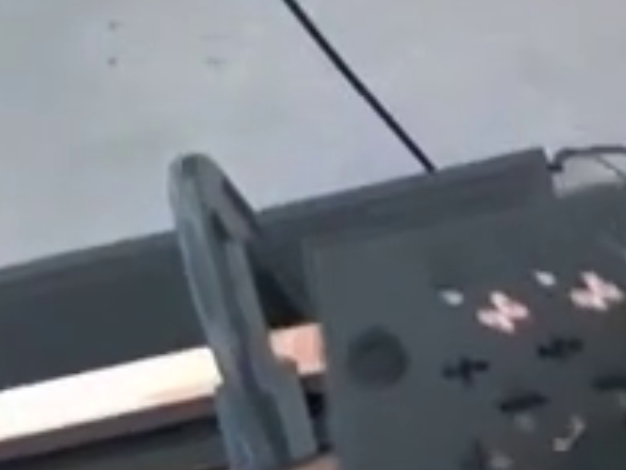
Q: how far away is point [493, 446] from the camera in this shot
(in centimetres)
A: 16.1 cm
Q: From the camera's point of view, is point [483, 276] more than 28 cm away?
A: no
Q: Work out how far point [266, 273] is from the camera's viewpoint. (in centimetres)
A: 30.5 cm
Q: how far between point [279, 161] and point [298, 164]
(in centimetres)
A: 2.5 cm
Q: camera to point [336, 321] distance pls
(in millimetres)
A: 177 mm
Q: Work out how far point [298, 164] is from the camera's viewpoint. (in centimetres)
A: 134.4 cm
